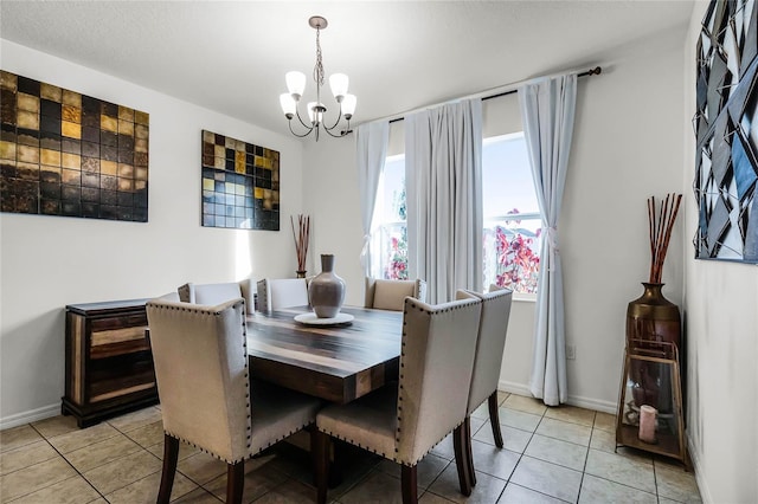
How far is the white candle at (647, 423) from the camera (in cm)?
219.1
